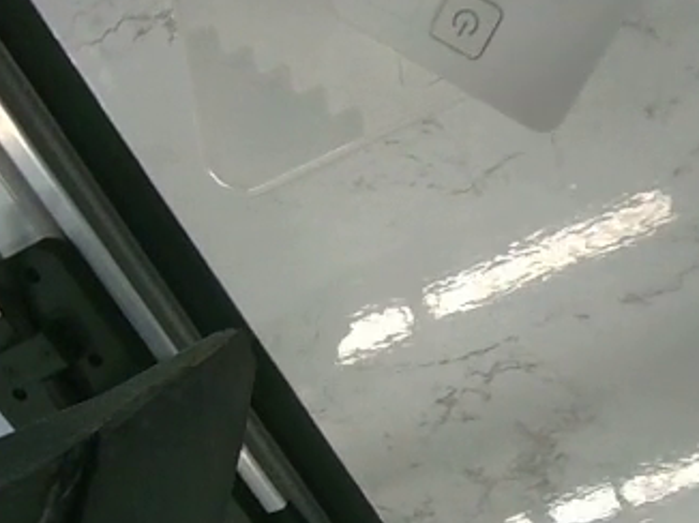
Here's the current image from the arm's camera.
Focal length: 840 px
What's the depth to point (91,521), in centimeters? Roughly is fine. 10 cm.
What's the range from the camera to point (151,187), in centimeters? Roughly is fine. 33 cm.
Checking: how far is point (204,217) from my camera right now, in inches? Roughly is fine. 13 in.
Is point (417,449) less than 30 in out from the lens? Yes.
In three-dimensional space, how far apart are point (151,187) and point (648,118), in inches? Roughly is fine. 7 in.
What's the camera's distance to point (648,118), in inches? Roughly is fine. 11 in.
